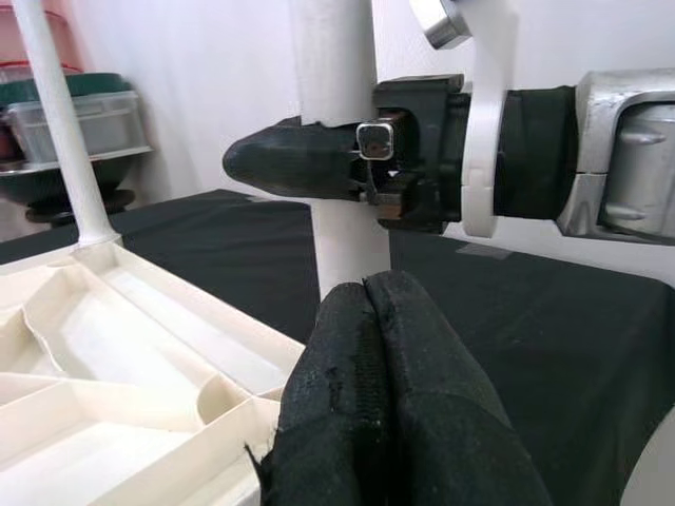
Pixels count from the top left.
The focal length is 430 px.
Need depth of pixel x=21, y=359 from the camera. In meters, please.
0.319 m

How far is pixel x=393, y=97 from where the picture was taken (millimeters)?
159 mm

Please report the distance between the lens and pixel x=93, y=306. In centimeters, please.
41.3 cm

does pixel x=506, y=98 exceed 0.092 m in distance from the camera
yes

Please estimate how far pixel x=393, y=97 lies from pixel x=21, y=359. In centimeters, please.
33.8 cm

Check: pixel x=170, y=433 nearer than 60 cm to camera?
yes

